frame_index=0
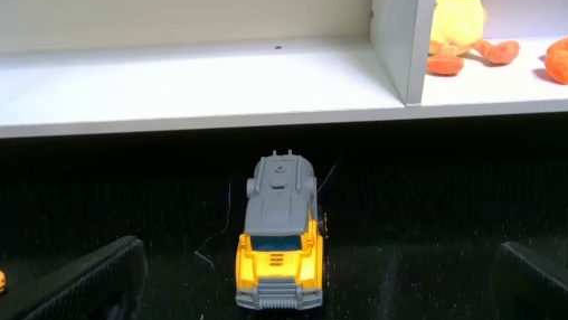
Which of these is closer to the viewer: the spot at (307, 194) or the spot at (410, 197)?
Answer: the spot at (307, 194)
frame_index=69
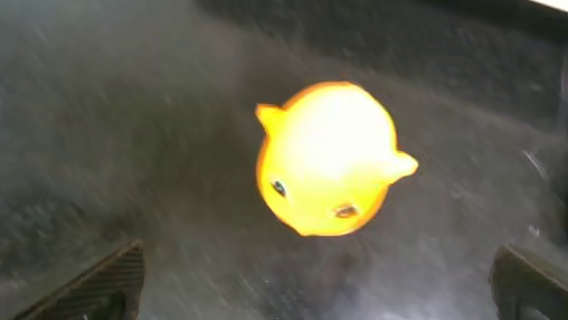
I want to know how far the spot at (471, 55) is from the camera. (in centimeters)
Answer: 30.8 centimetres
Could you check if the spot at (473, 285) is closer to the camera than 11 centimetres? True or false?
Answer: false
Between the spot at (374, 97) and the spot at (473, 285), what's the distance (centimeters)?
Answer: 16.1 centimetres
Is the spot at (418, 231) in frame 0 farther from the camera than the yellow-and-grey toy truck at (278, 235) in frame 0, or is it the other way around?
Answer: the spot at (418, 231) in frame 0
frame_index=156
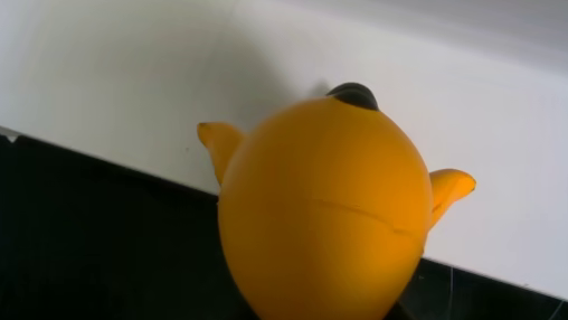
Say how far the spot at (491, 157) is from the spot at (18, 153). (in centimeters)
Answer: 36.9 centimetres
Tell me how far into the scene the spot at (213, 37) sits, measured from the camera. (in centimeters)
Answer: 23.6 centimetres
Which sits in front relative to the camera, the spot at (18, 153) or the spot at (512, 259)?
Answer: the spot at (512, 259)
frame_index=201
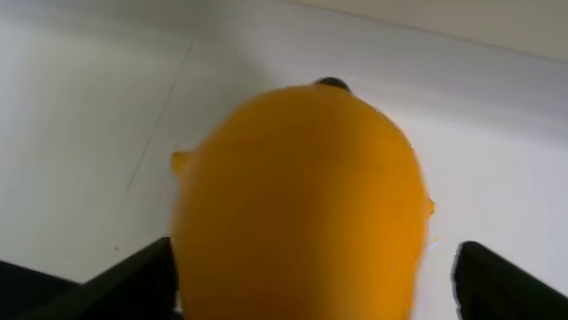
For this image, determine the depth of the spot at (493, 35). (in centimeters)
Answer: 22.1 centimetres
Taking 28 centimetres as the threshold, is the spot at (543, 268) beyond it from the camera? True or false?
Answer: false
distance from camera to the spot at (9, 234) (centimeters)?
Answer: 18.9 centimetres
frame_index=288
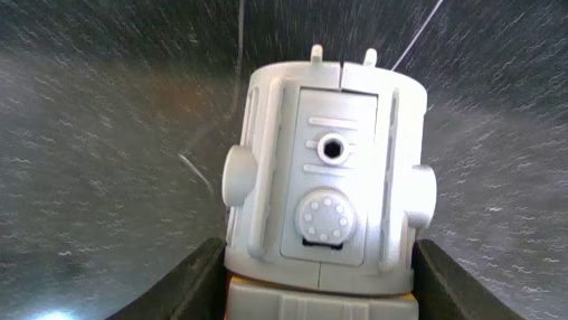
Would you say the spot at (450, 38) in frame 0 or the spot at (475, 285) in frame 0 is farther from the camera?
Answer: the spot at (450, 38) in frame 0
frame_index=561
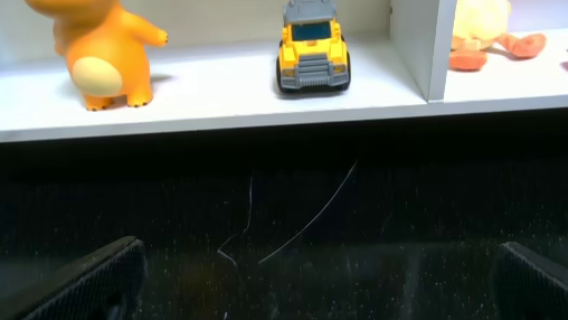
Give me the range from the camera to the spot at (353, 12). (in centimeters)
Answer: 43.8 centimetres
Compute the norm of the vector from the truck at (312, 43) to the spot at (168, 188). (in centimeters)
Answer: 21.8 centimetres
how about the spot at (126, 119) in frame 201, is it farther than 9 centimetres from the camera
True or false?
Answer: true
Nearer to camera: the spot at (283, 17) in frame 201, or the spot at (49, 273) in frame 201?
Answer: the spot at (49, 273) in frame 201
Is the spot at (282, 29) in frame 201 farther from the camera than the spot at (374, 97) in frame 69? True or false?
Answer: false
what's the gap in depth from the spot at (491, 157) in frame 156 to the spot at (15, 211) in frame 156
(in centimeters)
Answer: 9.6 centimetres
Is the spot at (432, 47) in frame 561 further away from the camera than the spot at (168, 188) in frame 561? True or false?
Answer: false
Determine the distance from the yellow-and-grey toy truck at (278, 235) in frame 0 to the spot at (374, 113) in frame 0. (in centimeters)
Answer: 12.9 centimetres
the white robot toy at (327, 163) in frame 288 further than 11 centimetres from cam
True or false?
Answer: false
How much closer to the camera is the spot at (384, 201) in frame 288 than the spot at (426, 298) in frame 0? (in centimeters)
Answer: 17.8 centimetres
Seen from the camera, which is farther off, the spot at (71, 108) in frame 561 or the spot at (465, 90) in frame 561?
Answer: the spot at (71, 108) in frame 561
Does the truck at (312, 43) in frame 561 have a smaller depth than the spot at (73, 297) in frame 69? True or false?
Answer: false
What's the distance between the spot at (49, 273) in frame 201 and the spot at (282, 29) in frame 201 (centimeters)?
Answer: 18.8 centimetres
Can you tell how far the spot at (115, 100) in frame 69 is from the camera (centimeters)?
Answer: 30.8 centimetres
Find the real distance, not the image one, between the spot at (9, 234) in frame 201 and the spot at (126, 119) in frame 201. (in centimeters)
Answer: 8.2 centimetres
